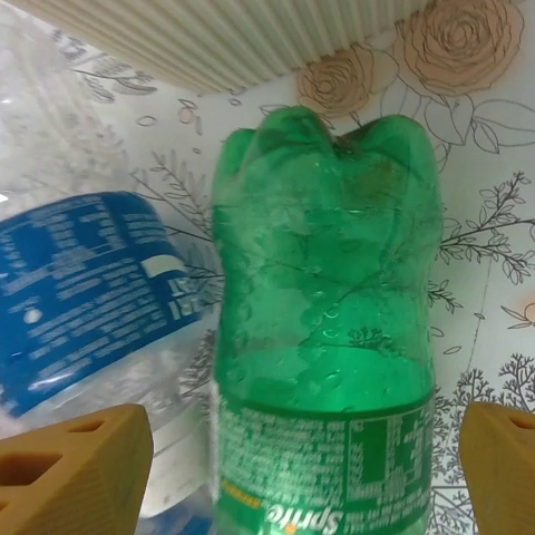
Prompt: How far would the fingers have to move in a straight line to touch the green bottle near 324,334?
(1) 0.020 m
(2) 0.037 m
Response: (1) 0.020 m

